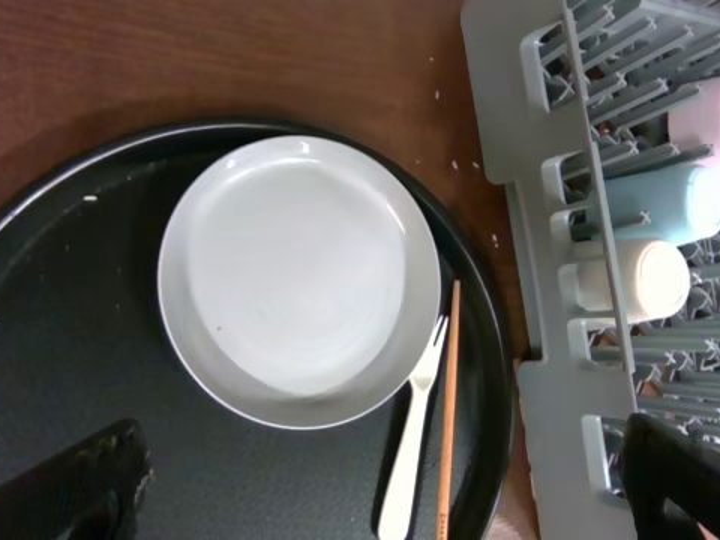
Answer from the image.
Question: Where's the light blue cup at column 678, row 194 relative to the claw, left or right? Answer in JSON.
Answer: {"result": "right"}

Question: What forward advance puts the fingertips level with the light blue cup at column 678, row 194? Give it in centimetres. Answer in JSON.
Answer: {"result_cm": 28.5}

